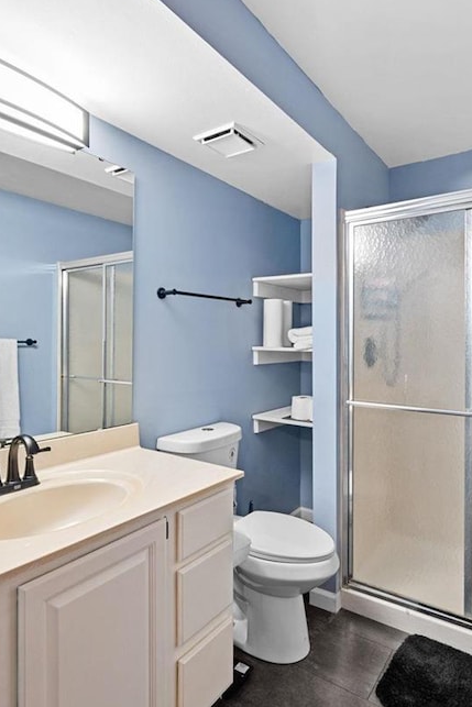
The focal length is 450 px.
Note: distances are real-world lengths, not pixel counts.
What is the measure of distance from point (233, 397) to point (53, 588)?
1.60 meters

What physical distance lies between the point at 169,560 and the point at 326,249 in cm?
156

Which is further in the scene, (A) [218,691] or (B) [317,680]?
(B) [317,680]

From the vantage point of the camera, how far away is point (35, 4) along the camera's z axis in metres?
1.18

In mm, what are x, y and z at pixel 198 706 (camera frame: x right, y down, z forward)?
(-112, 1075, 1406)

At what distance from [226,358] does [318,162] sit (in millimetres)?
1119

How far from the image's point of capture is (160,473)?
154 cm

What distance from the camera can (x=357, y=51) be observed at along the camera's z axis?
5.52ft

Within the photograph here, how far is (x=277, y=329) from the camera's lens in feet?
8.80

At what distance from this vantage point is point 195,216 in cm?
222

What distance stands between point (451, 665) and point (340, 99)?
247 centimetres

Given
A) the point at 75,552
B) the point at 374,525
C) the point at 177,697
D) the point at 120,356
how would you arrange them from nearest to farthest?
the point at 75,552, the point at 177,697, the point at 120,356, the point at 374,525

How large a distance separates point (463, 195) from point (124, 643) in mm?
2029

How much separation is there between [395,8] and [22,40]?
1215mm

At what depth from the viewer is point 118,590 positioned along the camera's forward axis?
114 centimetres

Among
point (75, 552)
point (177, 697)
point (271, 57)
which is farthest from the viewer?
point (271, 57)

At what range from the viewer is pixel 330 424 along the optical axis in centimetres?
219

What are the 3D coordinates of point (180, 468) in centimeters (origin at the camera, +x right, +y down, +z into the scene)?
(-19, 40, 158)

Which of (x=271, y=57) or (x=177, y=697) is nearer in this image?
(x=177, y=697)

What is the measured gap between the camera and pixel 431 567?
6.81 feet

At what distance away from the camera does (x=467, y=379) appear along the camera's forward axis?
6.35 feet

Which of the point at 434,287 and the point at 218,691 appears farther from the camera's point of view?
the point at 434,287

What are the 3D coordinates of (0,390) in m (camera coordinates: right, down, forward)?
(-0.76, 0.12, 1.47)
